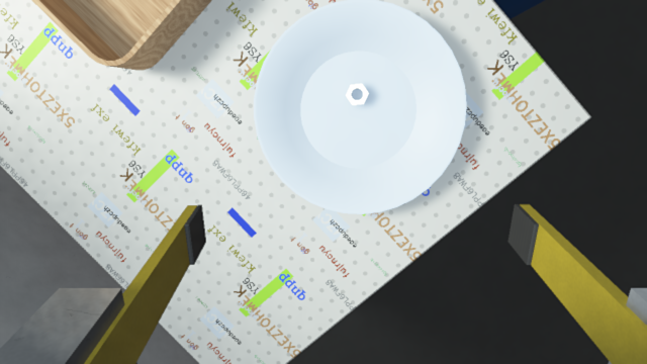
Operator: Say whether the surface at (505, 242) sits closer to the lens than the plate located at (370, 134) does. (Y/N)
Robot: N
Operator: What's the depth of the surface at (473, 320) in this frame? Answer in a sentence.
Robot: The picture puts the surface at (473, 320) at a depth of 140 cm.
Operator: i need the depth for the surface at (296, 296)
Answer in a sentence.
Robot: The distance between the lens and the surface at (296, 296) is 49 cm.
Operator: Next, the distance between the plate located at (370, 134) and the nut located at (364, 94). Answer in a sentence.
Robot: The direct distance between the plate located at (370, 134) and the nut located at (364, 94) works out to 4 cm.
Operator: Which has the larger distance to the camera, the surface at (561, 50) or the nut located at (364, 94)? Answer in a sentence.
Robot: In terms of distance to the camera, between the surface at (561, 50) and the nut located at (364, 94) the larger belongs to the surface at (561, 50).
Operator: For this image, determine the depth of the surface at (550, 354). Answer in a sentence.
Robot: The distance from the camera to the surface at (550, 354) is 140 cm.
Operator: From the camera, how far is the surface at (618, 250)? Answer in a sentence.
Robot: From the lens, the surface at (618, 250) is about 132 cm away.
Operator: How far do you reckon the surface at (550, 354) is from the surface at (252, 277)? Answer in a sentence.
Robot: A straight line from the surface at (550, 354) to the surface at (252, 277) would be 131 cm long.
